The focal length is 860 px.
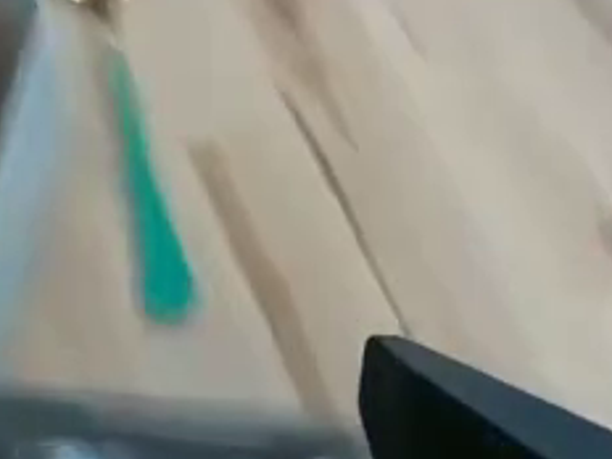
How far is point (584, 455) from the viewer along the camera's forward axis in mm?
83

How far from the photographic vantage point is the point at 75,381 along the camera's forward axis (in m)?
0.308

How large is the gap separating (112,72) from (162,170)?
1.91 inches

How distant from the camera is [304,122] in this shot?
347 millimetres

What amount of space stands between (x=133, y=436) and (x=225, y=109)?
147 mm

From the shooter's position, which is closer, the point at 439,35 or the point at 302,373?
the point at 302,373

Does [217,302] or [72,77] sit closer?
[217,302]

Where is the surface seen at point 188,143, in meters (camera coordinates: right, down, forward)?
(-0.047, -0.034, 0.341)

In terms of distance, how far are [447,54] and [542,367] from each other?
12.5 centimetres

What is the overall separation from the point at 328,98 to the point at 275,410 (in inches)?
4.85

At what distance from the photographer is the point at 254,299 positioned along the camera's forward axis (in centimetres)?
32.4

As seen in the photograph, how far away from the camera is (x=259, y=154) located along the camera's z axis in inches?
13.45

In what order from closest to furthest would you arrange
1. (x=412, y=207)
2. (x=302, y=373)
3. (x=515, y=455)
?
(x=515, y=455), (x=302, y=373), (x=412, y=207)

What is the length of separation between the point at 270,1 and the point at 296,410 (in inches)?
6.54

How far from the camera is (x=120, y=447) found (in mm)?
254

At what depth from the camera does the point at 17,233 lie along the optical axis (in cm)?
29.1

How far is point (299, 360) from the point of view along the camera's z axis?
1.044ft

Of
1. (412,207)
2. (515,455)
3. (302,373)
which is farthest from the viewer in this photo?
(412,207)

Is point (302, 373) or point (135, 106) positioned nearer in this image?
point (302, 373)

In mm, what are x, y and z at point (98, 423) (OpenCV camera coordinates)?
(-60, 56, 244)

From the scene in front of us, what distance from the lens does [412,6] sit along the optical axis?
0.366 meters

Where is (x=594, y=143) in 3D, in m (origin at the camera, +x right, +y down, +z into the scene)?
(0.103, -0.032, 0.353)

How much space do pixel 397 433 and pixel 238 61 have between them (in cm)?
26.1
